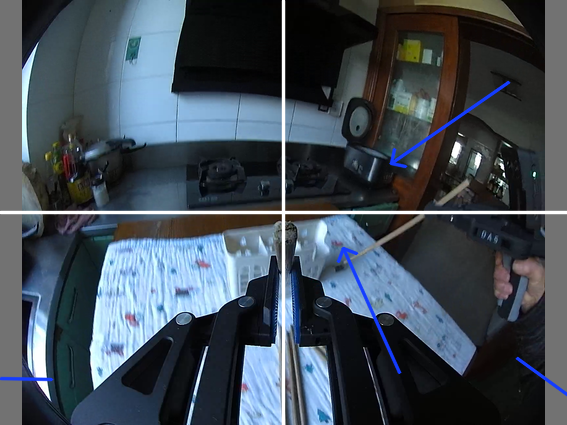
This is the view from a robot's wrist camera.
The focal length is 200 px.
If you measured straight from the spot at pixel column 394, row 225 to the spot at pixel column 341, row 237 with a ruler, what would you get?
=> Approximately 754mm
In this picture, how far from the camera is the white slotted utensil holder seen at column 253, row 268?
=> Approximately 308mm
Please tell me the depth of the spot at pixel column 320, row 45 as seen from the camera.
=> Approximately 810mm
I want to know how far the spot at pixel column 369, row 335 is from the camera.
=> Approximately 63mm
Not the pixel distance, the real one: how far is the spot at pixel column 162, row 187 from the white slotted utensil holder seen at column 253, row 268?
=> Approximately 640mm
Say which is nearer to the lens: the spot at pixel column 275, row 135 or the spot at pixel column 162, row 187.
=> The spot at pixel column 162, row 187
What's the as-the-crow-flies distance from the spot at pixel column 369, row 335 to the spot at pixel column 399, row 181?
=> Approximately 1248mm
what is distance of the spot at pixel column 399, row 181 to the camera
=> Approximately 1094mm
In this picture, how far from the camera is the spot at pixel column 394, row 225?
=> Approximately 1150mm
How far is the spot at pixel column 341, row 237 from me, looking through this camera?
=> Approximately 606mm
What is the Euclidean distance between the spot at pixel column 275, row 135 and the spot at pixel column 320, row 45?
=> Approximately 603mm
